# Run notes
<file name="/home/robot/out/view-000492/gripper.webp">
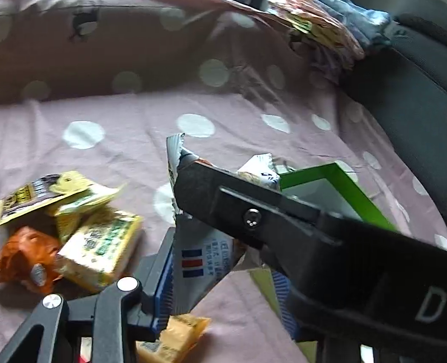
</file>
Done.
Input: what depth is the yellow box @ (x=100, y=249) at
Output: approximately 22.2 centimeters
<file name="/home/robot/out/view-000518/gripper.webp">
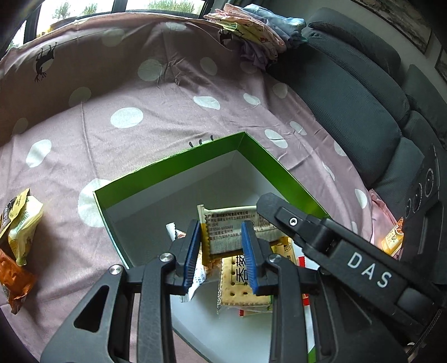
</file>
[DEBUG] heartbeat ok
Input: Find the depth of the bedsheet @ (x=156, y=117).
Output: approximately 29.6 centimeters
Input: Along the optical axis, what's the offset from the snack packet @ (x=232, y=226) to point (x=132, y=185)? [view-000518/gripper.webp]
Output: approximately 2.9 centimeters
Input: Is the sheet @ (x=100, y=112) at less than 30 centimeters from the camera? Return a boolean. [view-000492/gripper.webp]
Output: false
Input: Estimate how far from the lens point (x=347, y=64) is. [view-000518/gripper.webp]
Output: approximately 49.6 centimeters
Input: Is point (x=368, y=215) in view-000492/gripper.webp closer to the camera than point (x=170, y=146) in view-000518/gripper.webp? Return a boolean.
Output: false
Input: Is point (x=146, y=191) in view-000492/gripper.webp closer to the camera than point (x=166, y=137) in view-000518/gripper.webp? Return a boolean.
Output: false
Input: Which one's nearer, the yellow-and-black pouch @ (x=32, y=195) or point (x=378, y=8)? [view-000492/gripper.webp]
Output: the yellow-and-black pouch @ (x=32, y=195)
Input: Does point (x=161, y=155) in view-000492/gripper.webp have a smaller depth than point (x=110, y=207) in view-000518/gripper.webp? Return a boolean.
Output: false
